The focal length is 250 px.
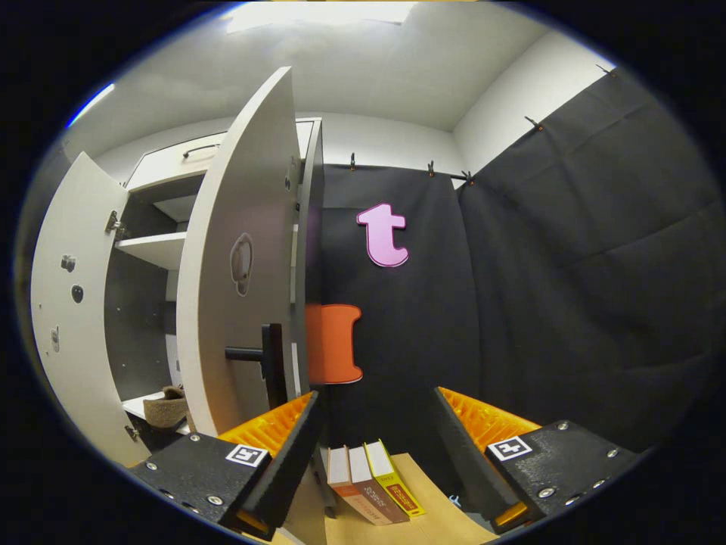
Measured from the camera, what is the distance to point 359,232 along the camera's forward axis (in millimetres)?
871

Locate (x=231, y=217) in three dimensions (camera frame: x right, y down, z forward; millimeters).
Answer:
(-94, -45, 151)

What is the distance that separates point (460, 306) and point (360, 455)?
650 mm

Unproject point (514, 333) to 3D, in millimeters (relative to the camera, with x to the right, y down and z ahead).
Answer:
(514, 233, 679)

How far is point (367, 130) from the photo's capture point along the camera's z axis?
1.75 metres

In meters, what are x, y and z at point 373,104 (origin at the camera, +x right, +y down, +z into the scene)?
(0.075, -1.756, 1.704)

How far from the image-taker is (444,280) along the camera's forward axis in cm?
84.9

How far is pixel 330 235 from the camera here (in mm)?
853

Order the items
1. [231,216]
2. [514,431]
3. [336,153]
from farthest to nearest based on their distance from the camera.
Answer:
[336,153], [231,216], [514,431]

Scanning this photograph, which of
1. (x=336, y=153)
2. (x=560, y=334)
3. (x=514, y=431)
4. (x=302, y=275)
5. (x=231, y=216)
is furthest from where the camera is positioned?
(x=336, y=153)

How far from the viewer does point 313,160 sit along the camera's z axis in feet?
1.35

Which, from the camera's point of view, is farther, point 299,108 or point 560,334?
point 299,108

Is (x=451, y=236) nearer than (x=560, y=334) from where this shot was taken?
No

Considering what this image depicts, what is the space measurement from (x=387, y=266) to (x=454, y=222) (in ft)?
1.24

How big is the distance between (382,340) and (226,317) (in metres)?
0.68

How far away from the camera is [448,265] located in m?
0.87

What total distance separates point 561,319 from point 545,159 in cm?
61.1

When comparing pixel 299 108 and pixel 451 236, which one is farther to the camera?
pixel 299 108

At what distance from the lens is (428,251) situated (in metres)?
0.88

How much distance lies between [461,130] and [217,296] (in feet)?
8.21

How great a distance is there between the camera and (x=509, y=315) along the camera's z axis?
0.72 meters

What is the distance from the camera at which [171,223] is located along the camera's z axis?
0.59 m

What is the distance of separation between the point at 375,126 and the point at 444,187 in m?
1.31
